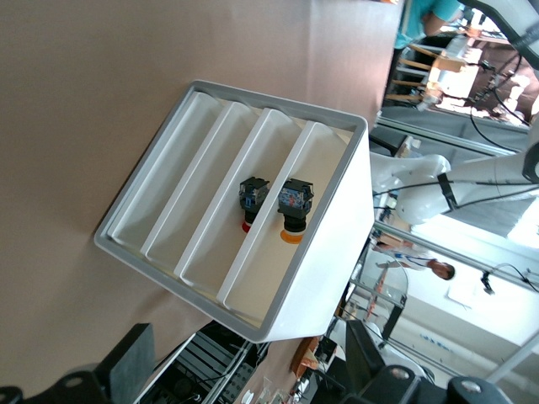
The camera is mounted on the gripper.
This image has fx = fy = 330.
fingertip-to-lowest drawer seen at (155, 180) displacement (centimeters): left by 16.5 / up by 7.1 / forward by 33.0
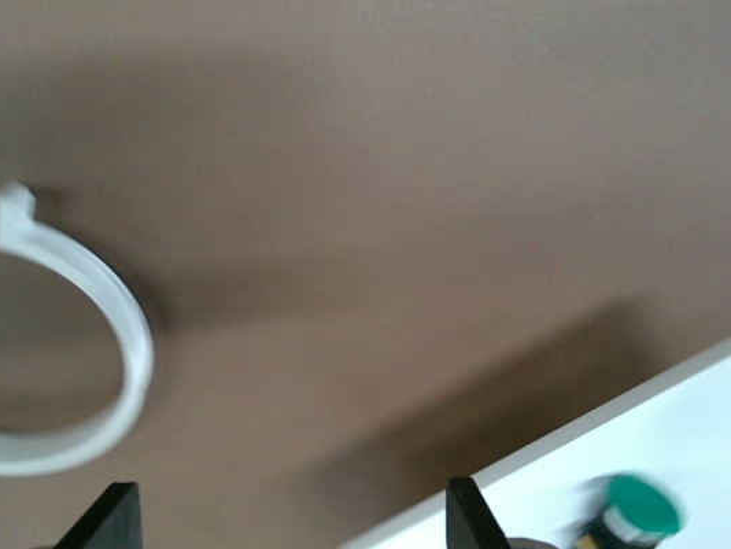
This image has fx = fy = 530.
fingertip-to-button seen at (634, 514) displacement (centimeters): right by 17.9 / down by 7.2 / forward by 12.1
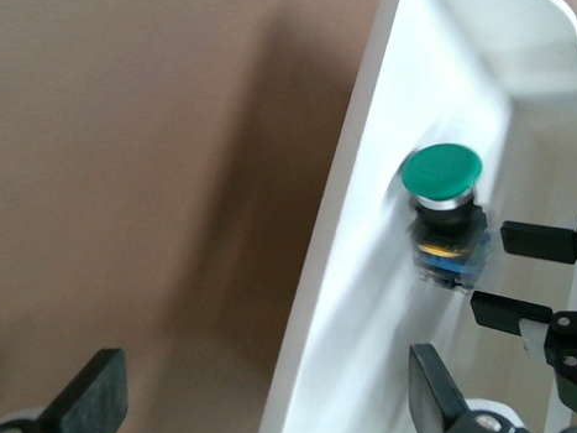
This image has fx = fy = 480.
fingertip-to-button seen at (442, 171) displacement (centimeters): right by 8.2 / up by 5.8 / forward by 8.1
